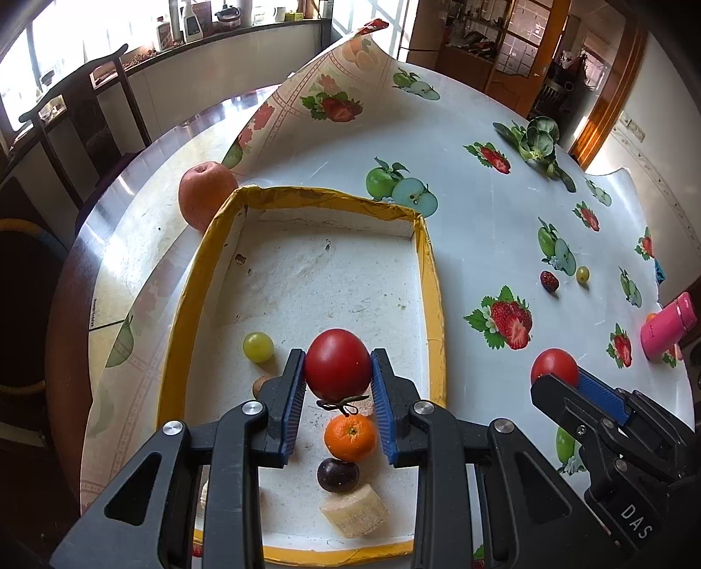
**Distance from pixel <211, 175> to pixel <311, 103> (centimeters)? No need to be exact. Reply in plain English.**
~20cm

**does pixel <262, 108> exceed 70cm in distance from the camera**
nope

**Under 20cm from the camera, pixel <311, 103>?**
nope

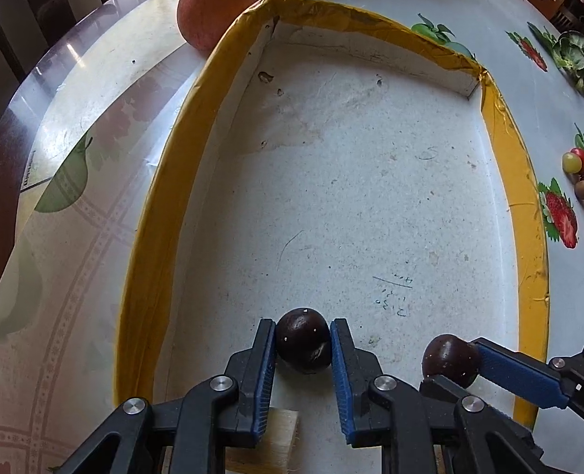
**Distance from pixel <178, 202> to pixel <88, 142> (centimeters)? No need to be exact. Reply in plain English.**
~8cm

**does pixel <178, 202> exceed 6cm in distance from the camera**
yep

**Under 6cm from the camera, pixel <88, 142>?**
nope

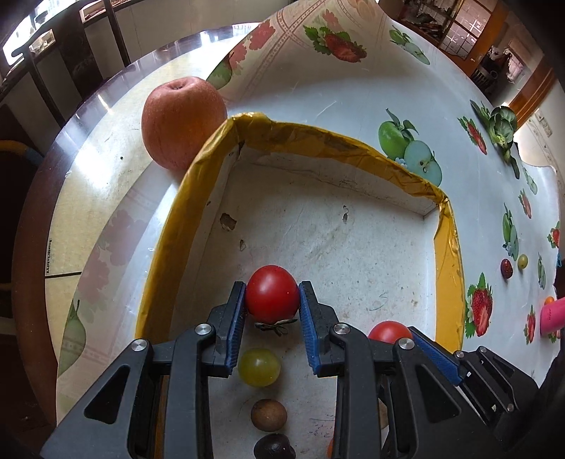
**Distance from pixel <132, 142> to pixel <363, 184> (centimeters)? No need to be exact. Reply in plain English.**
~25cm

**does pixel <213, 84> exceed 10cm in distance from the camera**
yep

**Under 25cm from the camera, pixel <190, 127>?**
yep

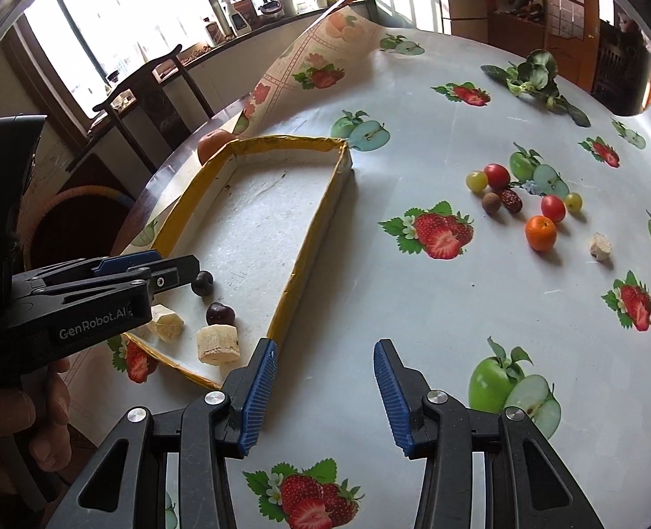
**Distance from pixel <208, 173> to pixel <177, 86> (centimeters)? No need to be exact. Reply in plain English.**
~100cm

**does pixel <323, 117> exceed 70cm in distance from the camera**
nope

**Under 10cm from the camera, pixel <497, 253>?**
nope

